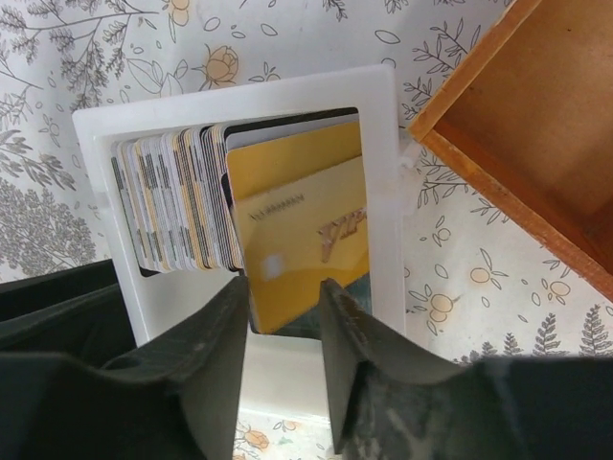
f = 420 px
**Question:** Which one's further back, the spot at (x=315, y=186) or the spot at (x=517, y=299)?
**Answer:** the spot at (x=517, y=299)

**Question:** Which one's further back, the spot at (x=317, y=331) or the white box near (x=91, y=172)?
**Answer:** the spot at (x=317, y=331)

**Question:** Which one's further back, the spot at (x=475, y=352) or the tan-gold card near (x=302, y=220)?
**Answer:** the spot at (x=475, y=352)

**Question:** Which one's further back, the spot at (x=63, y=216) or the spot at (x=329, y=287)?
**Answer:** the spot at (x=63, y=216)

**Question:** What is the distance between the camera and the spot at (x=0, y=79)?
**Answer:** 26.1 cm

